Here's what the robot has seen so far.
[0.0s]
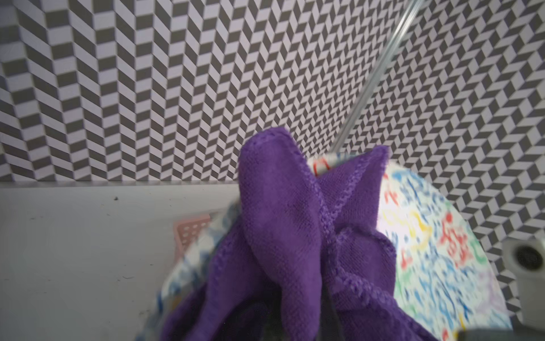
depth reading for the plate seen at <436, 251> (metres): 0.157
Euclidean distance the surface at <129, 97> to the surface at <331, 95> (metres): 0.572
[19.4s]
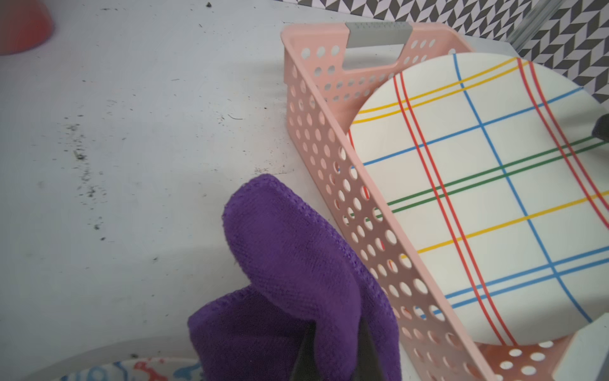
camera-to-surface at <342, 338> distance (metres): 0.069
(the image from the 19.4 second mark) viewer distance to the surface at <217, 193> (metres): 0.192
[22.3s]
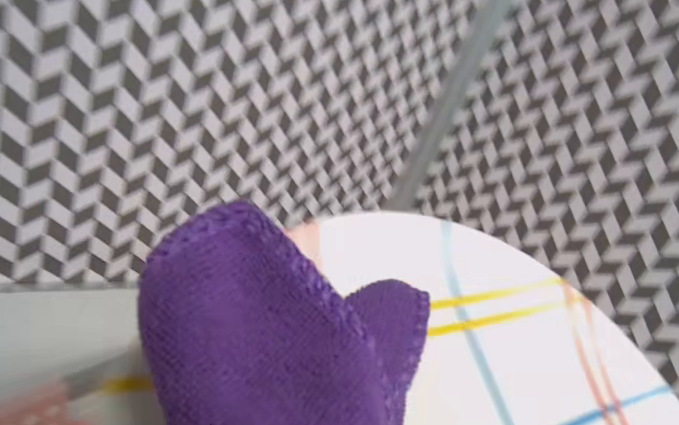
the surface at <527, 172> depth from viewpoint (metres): 0.771
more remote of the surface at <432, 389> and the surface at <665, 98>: surface at <665, 98>
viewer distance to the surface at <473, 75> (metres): 0.821
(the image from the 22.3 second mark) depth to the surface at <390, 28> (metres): 0.707
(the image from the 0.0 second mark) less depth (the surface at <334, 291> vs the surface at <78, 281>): surface at <334, 291>
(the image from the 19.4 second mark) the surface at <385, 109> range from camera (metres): 0.224
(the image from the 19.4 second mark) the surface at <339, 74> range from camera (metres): 0.218
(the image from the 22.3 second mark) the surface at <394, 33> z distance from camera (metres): 0.718
